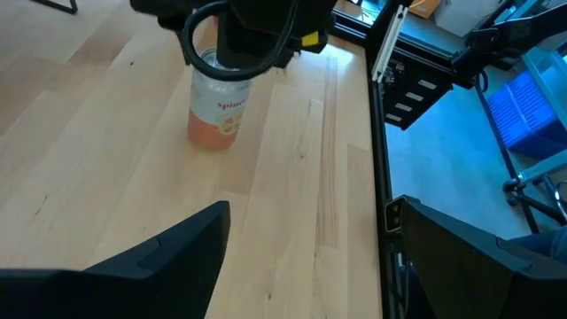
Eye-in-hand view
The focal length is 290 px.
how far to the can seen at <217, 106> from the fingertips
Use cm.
24.0 cm

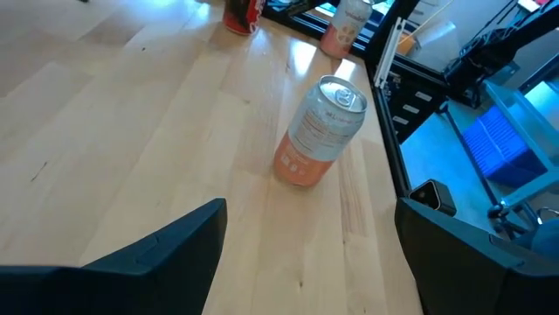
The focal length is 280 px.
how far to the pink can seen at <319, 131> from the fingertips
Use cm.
17.2 cm

